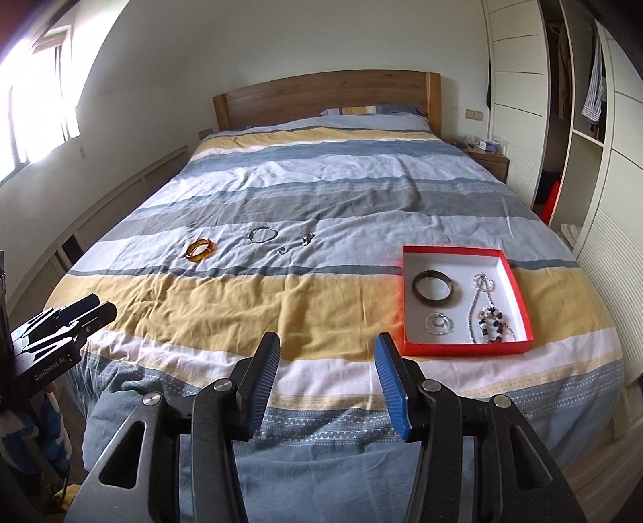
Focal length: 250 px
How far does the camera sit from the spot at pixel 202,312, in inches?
15.7 inches

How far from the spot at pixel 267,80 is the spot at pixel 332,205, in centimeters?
169.3 centimeters

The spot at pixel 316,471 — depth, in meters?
0.209 meters

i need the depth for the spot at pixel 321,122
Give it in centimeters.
147.1 centimeters

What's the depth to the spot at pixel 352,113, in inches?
61.5 inches

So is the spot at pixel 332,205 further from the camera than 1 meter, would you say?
nope

